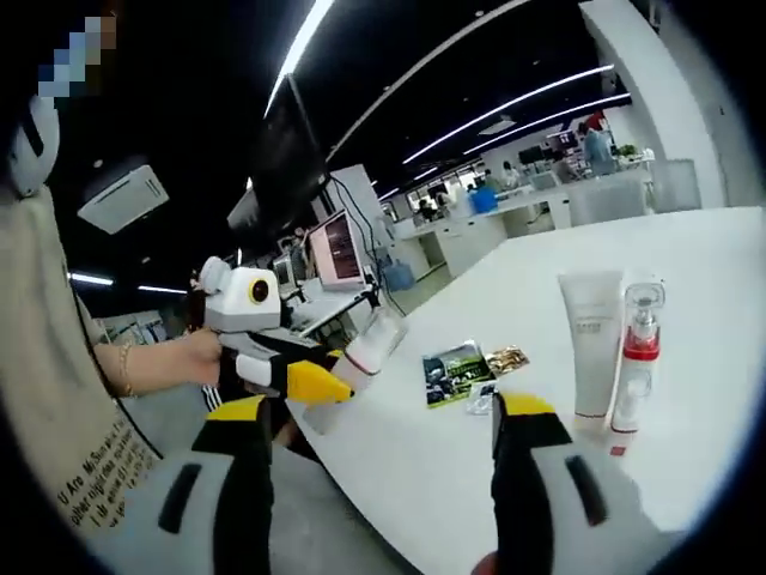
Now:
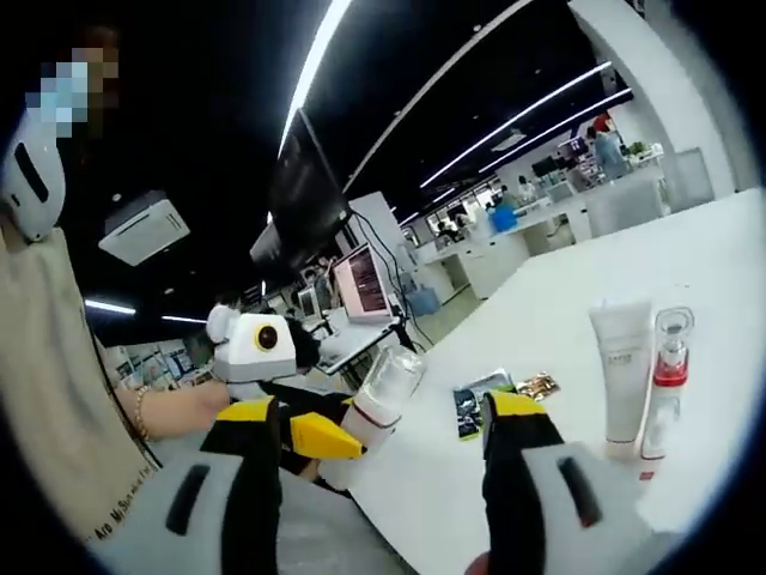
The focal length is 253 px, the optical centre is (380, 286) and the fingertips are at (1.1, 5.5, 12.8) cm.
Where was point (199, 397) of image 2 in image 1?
[186, 348]
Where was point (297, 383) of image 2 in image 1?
[283, 336]
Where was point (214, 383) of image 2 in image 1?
[204, 334]
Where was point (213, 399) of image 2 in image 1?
[202, 349]
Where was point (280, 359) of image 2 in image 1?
[270, 312]
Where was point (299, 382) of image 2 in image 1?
[285, 335]
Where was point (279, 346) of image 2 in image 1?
[269, 300]
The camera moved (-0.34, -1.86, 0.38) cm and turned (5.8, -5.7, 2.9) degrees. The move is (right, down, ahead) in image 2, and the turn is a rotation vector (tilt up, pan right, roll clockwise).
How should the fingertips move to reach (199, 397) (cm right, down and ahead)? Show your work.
In image 1: (186, 348)
Lens distortion: too large to triangulate
Depth ≈ 19.9 cm
Right of the camera ≈ -19.5 cm
Down from the camera ≈ 11.8 cm
Offset = (right, down, depth) - fingertips = (-19.5, 11.8, 19.9) - (1.1, 5.5, 12.8) = (-20.6, 6.3, 7.1) cm
Between the fingers? no
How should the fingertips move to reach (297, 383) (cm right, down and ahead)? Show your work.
In image 1: (283, 336)
Lens distortion: too large to triangulate
Depth ≈ 22.1 cm
Right of the camera ≈ -8.0 cm
Down from the camera ≈ 9.4 cm
Offset = (right, down, depth) - fingertips = (-8.0, 9.4, 22.1) - (1.1, 5.5, 12.8) = (-9.1, 3.9, 9.3) cm
Between the fingers? no
